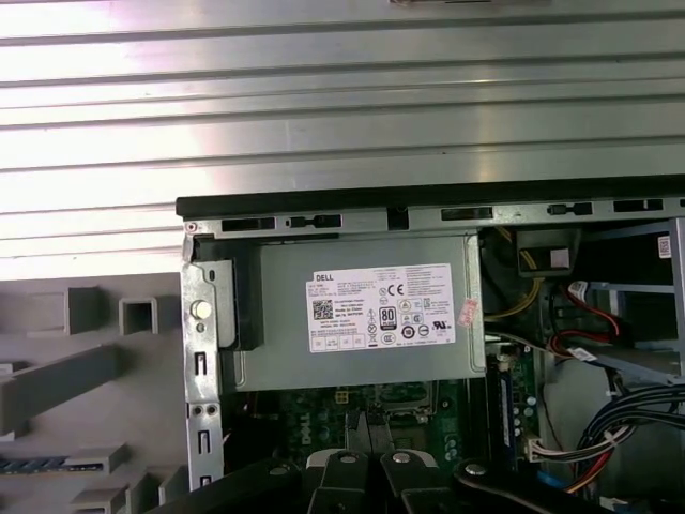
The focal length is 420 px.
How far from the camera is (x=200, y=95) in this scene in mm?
386

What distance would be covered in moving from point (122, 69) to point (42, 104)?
80 millimetres

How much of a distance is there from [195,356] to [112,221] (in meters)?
0.234

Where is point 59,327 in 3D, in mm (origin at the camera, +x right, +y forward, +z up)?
(-249, 368, -57)

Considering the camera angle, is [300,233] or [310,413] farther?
[310,413]

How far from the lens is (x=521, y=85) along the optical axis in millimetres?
393

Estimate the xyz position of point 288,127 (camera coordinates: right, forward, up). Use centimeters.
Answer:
(-5.0, 38.7, 12.3)

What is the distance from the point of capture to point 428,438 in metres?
0.362

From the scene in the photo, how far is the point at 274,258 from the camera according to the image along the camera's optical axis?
0.222 metres

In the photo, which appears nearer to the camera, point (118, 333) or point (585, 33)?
point (118, 333)

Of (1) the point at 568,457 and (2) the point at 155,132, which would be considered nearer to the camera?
(1) the point at 568,457

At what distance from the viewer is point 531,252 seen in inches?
9.15

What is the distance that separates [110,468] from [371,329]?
0.275m

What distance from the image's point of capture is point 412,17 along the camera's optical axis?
0.393 meters

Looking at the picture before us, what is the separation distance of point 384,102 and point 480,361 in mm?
262

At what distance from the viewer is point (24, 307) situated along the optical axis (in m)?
0.369

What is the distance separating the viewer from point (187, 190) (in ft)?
1.256

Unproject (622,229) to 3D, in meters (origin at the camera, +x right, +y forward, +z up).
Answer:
(0.181, 0.272, 0.021)

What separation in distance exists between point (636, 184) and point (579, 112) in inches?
8.39

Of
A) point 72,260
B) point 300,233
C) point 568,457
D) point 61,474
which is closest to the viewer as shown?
point 300,233

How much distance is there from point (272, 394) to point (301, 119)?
242 mm

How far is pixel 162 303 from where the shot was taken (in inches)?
13.57

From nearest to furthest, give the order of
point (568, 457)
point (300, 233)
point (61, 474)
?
point (300, 233), point (568, 457), point (61, 474)
